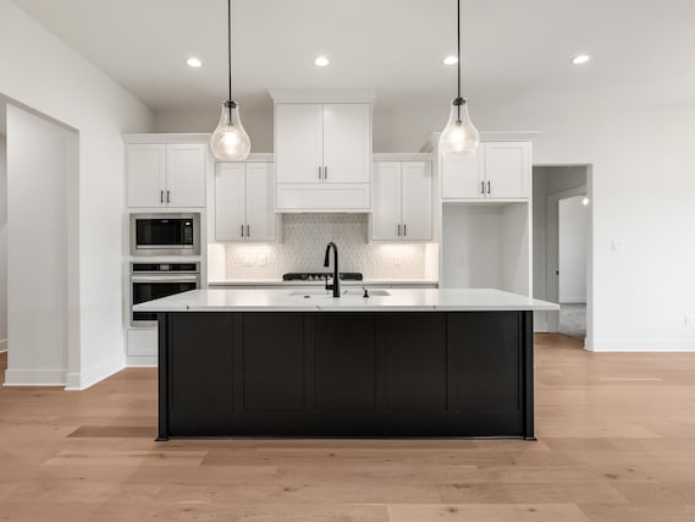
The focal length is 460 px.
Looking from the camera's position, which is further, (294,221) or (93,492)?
(294,221)

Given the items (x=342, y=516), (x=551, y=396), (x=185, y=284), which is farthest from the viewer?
(x=185, y=284)

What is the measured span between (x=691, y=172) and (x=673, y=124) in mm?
607

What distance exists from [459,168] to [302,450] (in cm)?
332

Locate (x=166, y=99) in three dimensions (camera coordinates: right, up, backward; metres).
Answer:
(-1.99, 1.78, -5.05)

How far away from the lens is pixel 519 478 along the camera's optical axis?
237cm

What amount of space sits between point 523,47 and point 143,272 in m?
4.07

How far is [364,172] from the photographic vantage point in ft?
15.8

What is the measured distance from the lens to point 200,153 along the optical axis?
474 centimetres

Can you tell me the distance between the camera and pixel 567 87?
4.80 meters

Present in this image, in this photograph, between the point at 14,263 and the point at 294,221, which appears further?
the point at 294,221

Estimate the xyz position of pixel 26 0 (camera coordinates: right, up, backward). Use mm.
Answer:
(-2154, 1744, -3046)

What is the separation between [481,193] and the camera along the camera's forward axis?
16.0 feet

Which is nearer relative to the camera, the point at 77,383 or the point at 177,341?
the point at 177,341

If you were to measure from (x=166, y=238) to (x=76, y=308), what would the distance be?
3.68 feet

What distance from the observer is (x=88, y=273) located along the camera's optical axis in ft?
13.2

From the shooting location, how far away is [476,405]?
2.86 meters

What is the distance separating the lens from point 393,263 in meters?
5.46

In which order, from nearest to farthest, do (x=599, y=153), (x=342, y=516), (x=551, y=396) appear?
(x=342, y=516) < (x=551, y=396) < (x=599, y=153)

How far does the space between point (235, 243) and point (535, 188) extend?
14.6ft

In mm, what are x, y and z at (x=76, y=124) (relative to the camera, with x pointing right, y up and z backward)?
(-2304, 1162, -3872)

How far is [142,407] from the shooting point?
344cm

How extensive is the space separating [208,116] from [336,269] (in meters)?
3.40
